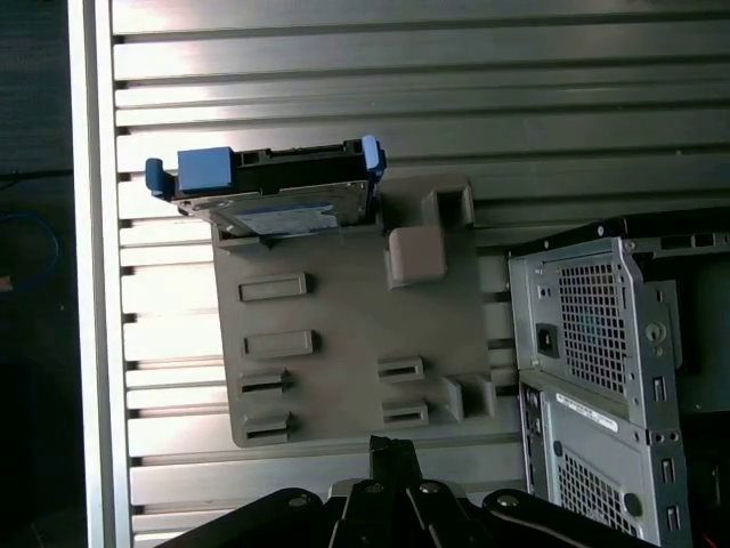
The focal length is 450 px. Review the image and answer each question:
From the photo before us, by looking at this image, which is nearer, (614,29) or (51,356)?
(614,29)

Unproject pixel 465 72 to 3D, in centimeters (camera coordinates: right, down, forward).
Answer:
(8.7, -18.0, 38.9)

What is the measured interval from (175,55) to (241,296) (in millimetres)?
216

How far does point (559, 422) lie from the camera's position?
303 millimetres

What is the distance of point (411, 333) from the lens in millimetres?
374

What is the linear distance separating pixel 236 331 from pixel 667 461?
29.8 centimetres

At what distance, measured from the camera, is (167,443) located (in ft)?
1.224

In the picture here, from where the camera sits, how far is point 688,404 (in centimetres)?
22.4

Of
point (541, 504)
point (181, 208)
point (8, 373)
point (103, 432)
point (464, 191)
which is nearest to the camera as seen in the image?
point (541, 504)

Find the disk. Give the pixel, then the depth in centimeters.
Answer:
(270, 191), 22.7 centimeters

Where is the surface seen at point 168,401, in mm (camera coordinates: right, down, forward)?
(-165, 101, 374)

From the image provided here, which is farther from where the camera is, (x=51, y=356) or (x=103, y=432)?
(x=51, y=356)

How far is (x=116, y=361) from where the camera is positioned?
373 mm

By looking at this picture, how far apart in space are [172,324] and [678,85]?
48.4cm

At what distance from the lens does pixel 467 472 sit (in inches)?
14.81

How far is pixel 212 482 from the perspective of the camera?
0.373m

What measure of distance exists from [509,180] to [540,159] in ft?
0.113

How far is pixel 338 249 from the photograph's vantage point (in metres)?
0.374
